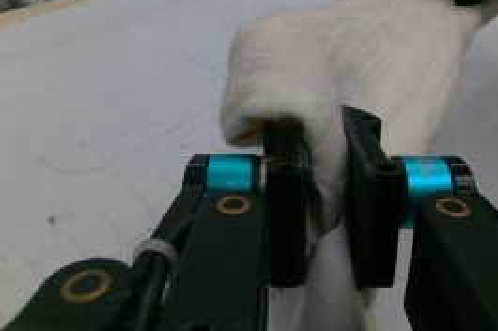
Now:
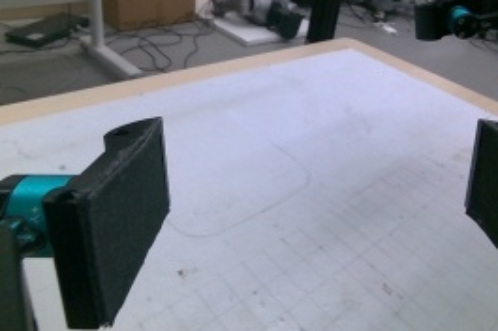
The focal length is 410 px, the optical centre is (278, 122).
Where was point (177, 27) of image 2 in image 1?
out of view
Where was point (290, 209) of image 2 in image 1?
[202, 126]
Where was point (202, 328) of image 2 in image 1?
hidden
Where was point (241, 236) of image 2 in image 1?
[136, 164]
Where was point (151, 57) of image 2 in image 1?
hidden
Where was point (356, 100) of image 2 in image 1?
[289, 0]
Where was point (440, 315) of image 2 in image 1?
hidden
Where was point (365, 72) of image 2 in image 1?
out of view
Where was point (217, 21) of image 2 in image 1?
out of view
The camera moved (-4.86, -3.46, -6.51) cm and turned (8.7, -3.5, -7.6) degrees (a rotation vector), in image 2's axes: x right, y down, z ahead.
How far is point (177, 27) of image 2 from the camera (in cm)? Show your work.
Match in image 1: out of view, so can't triangulate
Depth ~ 254.4 cm
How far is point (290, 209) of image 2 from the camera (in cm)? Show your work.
Match in image 1: (202, 126)
Lens distortion: small
Without the rotation = (202, 126) rotated by (-8.7, 3.5, 7.6) degrees = (223, 180)
Disparity in x = 223 - 290 = -67 px
Pixels from centre = 223 - 278 = -55 px
Depth = (focal length * move right - pixels from centre * move ahead) / disparity = (410 * (-4.86) - (-55) * (-6.51)) / (-67) = (-1992.6 - 358.05) / (-67) = -2350.65 / (-67) = 35.1 cm
